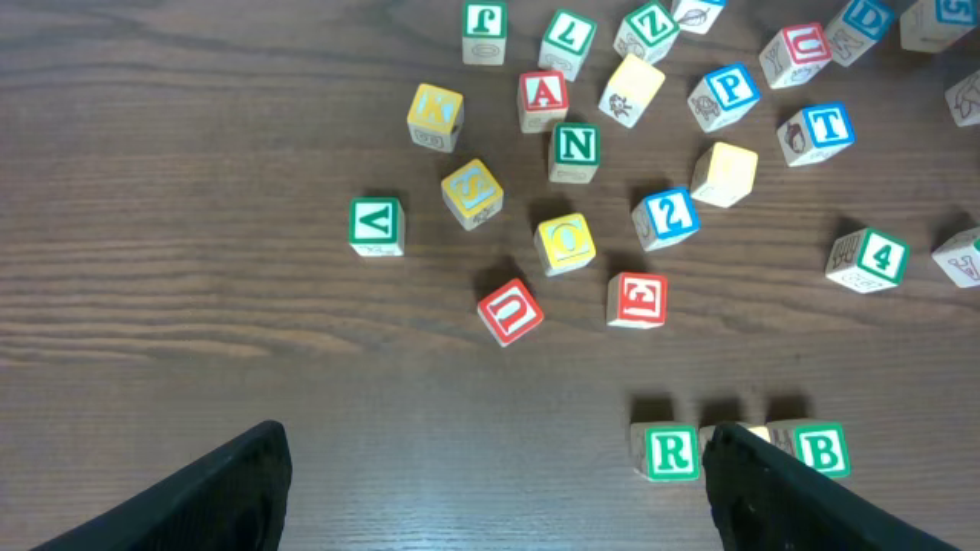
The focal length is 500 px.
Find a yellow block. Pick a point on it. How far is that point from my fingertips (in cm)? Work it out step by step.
Where the fingertips would meet: pixel (488, 452), depth ≈ 9.5 cm
Yellow block: pixel (437, 101), depth ≈ 32.6 cm
Ahead = object depth − fingertip depth = 32.6 − 9.5 = 23.1 cm
Right of the fingertips ≈ -3.6 cm
Down from the fingertips ≈ -14.8 cm
Straight-line distance = √(ahead² + right² + down²) = √(23.1² + (-3.6)² + (-14.8)²) = 27.7 cm
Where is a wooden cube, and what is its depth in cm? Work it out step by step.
Location: (470, 189)
Edge pixels: (457, 172), (488, 218)
Size in the image = √((488 − 457)² + (218 − 172)²) = 55 px
Physical size ≈ 3.5 cm
Distance from the camera = focal length × physical size ÷ size in the image = 500 × 3.5 ÷ 55 = 31.8 cm
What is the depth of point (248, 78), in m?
0.358
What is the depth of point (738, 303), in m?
0.336
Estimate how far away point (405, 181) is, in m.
0.346
